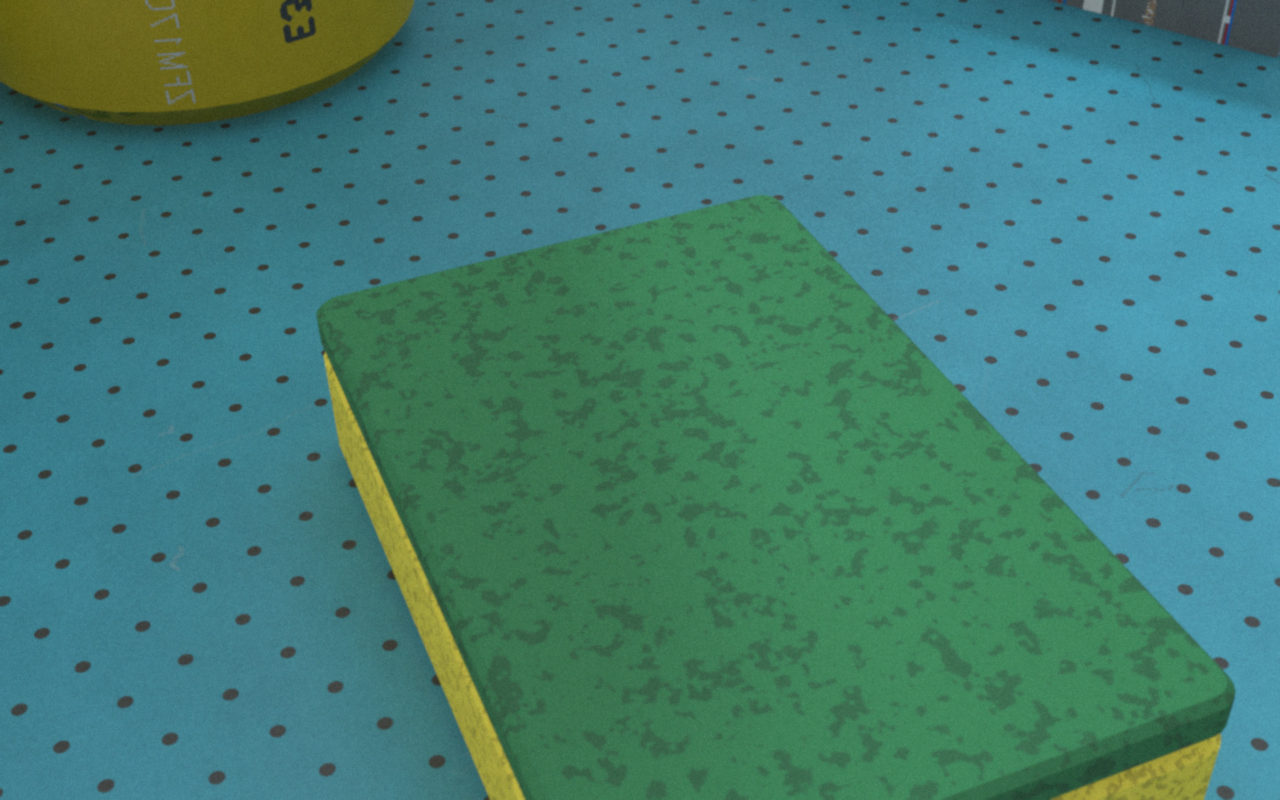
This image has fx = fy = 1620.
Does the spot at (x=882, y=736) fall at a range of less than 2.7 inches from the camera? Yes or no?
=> No.
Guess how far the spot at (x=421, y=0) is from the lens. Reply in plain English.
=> Its depth is about 13.7 inches.
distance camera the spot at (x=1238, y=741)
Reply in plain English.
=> The depth is 7.3 inches.
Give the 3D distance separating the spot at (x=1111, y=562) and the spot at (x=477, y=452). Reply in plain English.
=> Around 2.8 inches, point to point.
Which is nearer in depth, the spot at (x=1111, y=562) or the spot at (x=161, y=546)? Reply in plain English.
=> Closer: the spot at (x=1111, y=562)
